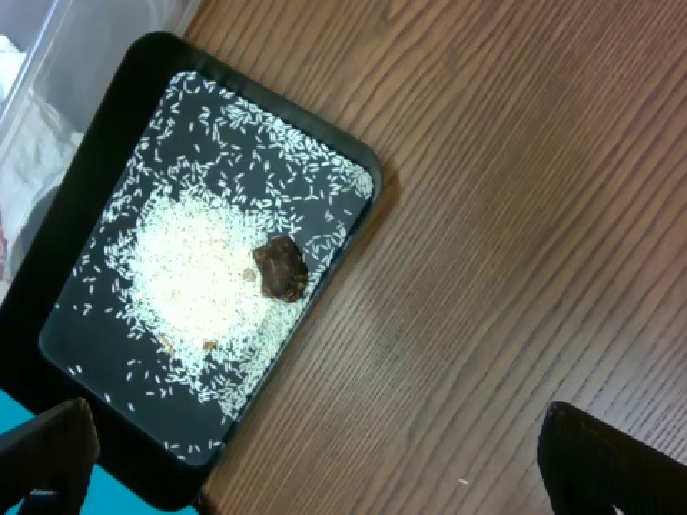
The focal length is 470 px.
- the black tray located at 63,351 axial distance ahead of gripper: 22.2 centimetres
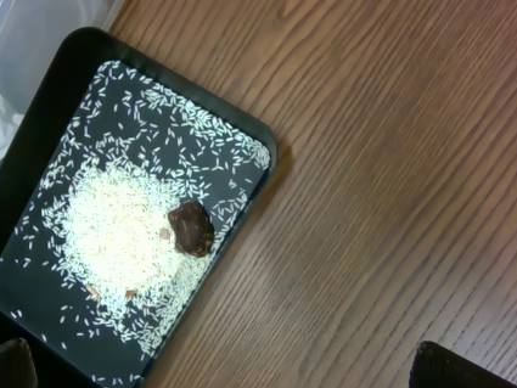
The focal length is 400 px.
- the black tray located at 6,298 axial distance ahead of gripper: 22.3 centimetres
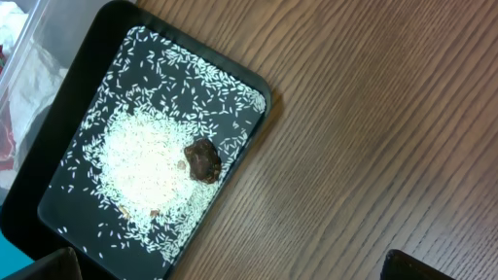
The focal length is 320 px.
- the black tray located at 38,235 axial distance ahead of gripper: 20.3 centimetres
